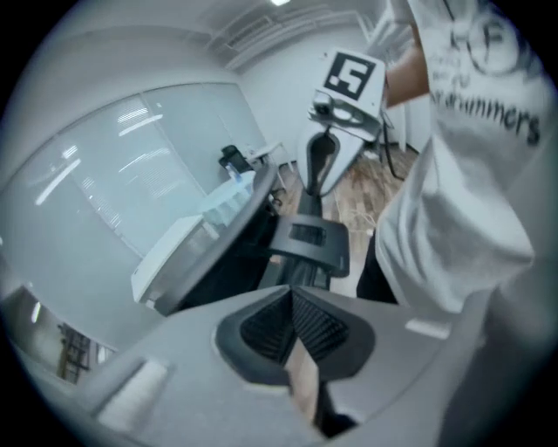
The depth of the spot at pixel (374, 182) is 5 feet.
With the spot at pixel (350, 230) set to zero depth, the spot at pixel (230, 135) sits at 3 feet.
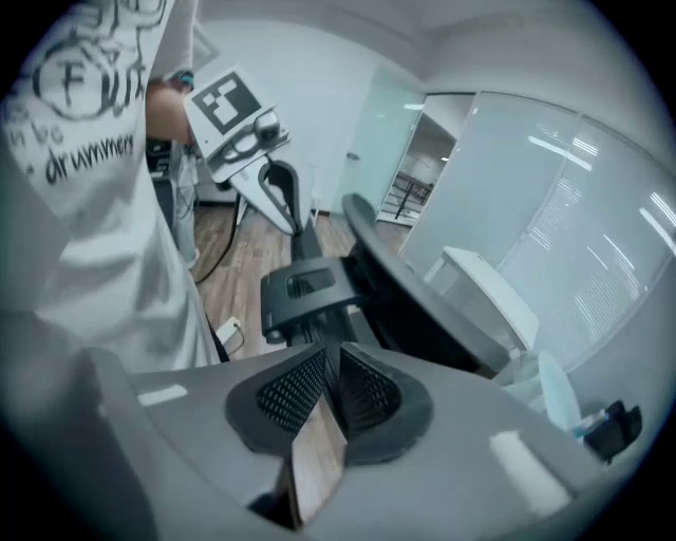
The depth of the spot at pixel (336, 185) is 8 feet.
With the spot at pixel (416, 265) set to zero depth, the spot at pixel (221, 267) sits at -2 feet.
